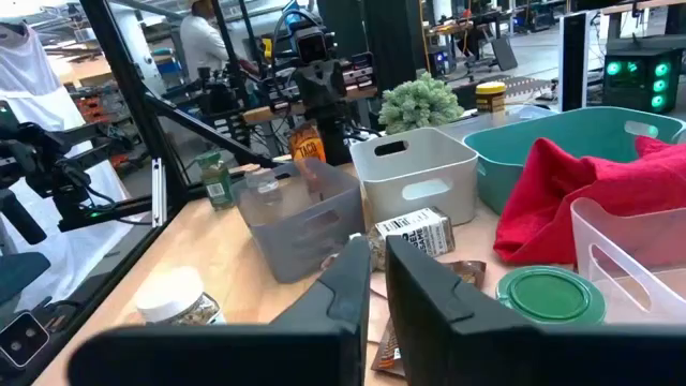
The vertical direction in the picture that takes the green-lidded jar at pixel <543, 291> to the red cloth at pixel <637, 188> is up.
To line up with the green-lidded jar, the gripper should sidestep right.
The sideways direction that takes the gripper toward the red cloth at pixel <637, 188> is right.
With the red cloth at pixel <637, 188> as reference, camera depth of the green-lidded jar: closer.
